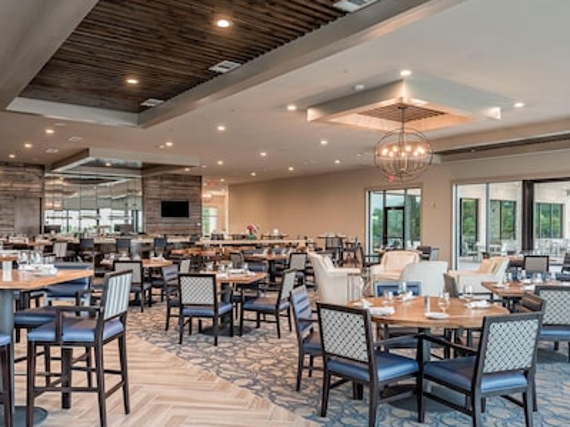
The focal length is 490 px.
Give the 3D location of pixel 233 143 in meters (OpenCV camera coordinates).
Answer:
(-1.24, -1.68, 11.81)

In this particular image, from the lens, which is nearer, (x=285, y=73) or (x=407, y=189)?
(x=285, y=73)

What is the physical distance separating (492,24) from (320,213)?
14.3 meters

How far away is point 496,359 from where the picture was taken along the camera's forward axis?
3.32m

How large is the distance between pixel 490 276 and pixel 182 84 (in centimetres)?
578

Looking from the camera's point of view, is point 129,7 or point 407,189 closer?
point 129,7

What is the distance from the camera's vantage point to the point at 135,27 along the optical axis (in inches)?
204

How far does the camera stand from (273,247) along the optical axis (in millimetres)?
12694

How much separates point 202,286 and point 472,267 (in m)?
10.4

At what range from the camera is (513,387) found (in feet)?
11.1

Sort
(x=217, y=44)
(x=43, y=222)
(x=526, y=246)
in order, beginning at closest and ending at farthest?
(x=217, y=44), (x=526, y=246), (x=43, y=222)

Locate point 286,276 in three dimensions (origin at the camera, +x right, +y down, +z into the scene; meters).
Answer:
(0.02, 0.78, 6.11)

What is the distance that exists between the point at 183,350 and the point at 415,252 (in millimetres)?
7156

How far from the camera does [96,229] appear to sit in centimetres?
1758

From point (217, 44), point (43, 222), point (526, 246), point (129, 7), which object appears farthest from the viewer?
point (43, 222)

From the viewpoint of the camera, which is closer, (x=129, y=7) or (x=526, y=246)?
(x=129, y=7)

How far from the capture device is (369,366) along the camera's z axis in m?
3.46

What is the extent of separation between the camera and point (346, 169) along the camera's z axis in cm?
1755

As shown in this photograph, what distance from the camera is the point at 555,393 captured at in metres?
4.42

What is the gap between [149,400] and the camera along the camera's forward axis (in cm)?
412

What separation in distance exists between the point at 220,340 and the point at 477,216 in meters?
10.2

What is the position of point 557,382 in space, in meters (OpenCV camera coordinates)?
(2.62, 1.62, 4.75)

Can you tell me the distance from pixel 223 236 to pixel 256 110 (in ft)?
27.9
